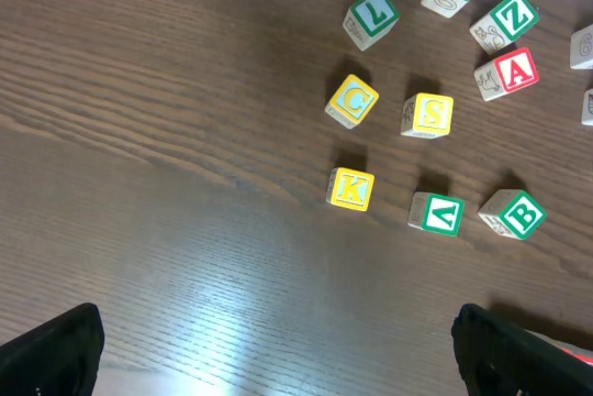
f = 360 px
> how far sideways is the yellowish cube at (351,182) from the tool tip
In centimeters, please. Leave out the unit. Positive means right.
+6.2
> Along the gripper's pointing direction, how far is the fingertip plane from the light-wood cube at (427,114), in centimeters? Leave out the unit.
21.3
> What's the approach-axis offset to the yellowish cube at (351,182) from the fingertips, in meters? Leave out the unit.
0.191
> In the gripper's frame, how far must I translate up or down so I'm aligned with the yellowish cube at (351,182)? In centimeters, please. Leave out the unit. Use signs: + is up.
-4.1
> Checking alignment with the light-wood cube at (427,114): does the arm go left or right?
right
